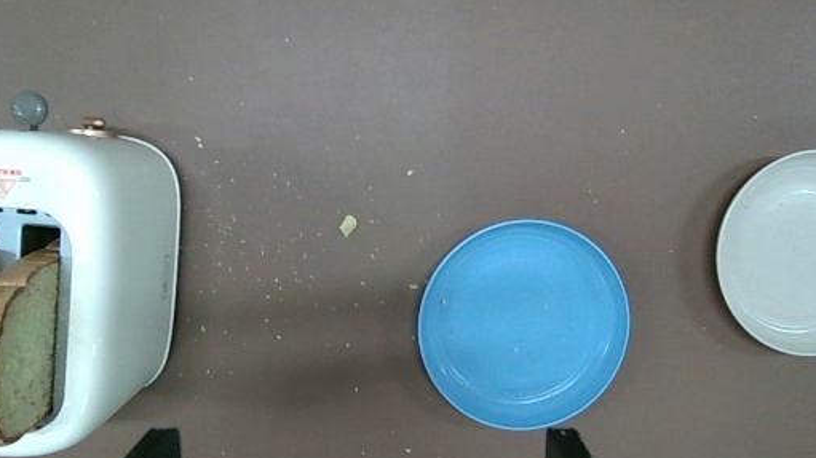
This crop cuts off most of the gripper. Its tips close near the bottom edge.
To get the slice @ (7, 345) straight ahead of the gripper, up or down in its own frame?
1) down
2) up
1
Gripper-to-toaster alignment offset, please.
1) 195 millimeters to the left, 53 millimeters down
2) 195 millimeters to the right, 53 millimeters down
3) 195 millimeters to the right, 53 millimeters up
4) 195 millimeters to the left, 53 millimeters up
4
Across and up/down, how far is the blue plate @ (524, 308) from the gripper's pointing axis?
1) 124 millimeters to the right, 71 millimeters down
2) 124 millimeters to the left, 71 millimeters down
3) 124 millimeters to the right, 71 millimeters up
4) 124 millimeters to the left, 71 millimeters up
1
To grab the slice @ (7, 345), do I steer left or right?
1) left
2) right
1
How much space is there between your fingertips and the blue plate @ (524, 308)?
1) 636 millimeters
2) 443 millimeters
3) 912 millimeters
2
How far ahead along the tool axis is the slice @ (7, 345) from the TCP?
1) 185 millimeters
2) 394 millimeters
1
